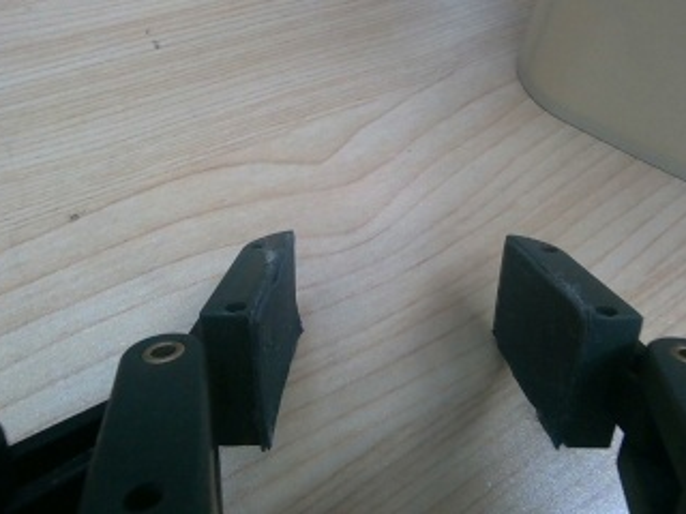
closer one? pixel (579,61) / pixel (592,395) pixel (592,395)
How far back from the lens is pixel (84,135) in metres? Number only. 0.136
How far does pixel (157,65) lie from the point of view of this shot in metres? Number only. 0.151
